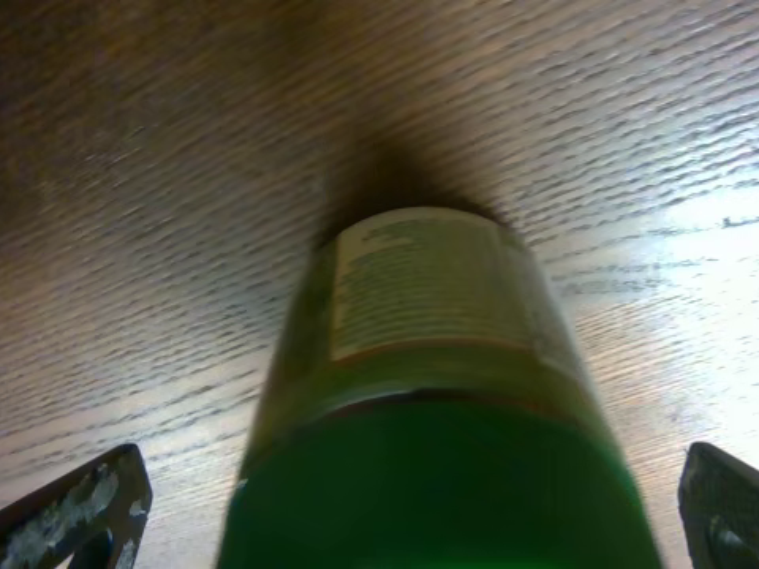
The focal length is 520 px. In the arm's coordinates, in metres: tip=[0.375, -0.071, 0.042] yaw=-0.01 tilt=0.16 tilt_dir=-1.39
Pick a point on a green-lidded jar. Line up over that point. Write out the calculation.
Green-lidded jar: at (432, 460)
Spot straight below the gripper: (414, 308)
Gap right in the picture: about 0.001 m
Gap up in the picture: about 0.031 m (as if seen from straight overhead; perspective puts the point's pixel below the landing spot)
Picture right, in the arm's axes = (cos(yaw), sin(yaw)) = (cos(-0.01), sin(-0.01)) = (1.000, -0.010)
Picture up, in the arm's axes = (-sin(yaw), cos(yaw)) = (0.010, 1.000)
Move = gap right * picture right + gap up * picture up = 0.001 * (1.000, -0.010) + 0.031 * (0.010, 1.000) = (0.001, 0.031) m
New position = tip + move = (0.375, -0.071) + (0.001, 0.031) = (0.376, -0.040) m
Distance to move = sqrt(0.001^2 + 0.031^2) = 0.031 m
Already lined up (within 0.02 m)? 0.031 >= 0.02, so no
